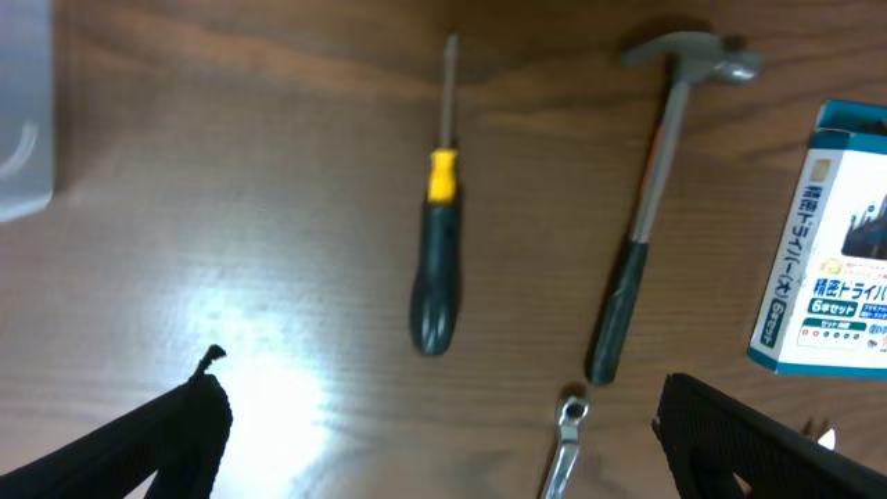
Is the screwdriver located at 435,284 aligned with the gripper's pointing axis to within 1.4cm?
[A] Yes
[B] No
[B]
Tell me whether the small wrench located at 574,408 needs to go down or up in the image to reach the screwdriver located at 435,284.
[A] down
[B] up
[B]
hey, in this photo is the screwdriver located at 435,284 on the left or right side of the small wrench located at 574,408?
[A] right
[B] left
[B]
